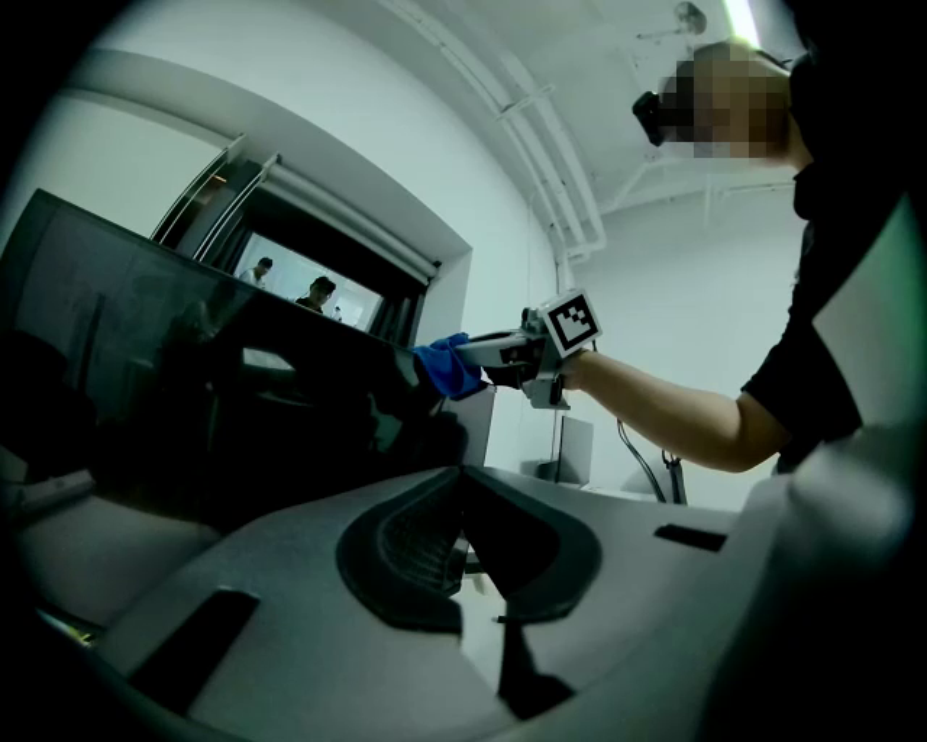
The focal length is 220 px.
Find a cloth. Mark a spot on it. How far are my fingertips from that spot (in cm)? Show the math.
Where the fingertips would meet: at (475, 463), depth ≈ 11.0 cm
Cloth: at (451, 365), depth ≈ 27.7 cm
Forward = object depth - fingertip depth = 27.7 - 11.0 = 16.7 cm
Right of the fingertips ≈ -2.1 cm
Down from the fingertips ≈ -5.1 cm
Total distance = √(forward² + right² + down²) = √(16.7² + (-2.1)² + (-5.1)²) = 17.6 cm
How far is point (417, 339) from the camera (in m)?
0.825
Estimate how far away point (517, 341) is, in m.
0.260
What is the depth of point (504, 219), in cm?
105.0
